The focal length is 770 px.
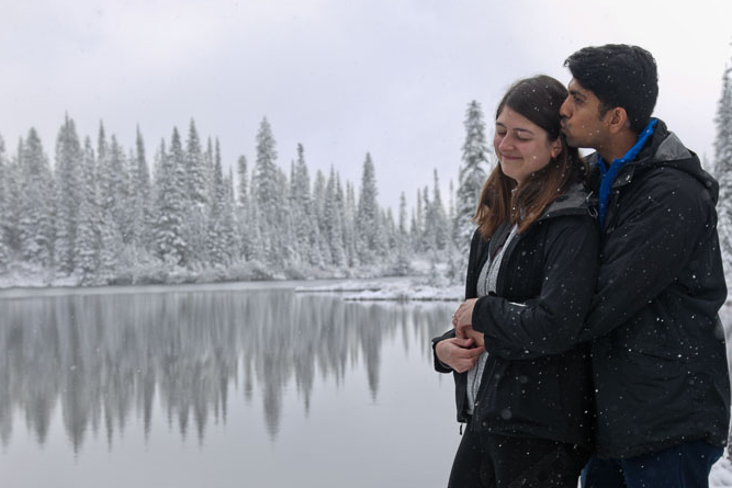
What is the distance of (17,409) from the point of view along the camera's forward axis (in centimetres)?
1209

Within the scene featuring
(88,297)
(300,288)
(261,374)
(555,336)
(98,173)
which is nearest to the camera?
(555,336)

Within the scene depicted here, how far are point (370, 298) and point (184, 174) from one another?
37.1 m

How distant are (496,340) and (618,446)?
48 cm

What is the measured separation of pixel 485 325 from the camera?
7.72ft

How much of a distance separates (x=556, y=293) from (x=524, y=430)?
0.43 metres

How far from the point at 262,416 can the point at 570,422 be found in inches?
378

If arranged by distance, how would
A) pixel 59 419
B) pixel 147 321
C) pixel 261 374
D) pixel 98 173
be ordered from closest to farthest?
pixel 59 419 < pixel 261 374 < pixel 147 321 < pixel 98 173

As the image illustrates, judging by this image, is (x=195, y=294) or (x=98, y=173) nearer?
(x=195, y=294)

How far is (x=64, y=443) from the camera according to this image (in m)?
10.0

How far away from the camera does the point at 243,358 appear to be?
17380mm

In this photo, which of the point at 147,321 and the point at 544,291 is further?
the point at 147,321

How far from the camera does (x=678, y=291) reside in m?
2.27

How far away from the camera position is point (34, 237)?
65.8m

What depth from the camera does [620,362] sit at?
7.52 ft

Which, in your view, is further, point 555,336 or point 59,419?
point 59,419

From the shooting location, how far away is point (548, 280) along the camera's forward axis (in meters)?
2.28

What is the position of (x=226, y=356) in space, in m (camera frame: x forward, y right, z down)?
(17.51, -3.19, 2.59)

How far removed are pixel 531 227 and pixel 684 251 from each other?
1.48 feet

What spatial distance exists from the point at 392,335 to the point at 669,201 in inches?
796

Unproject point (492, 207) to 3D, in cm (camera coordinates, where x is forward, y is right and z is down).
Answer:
(265, 43, -12)

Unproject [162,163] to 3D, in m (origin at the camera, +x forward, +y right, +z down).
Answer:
(76.62, -20.06, -7.87)

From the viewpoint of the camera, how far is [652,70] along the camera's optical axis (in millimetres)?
2449
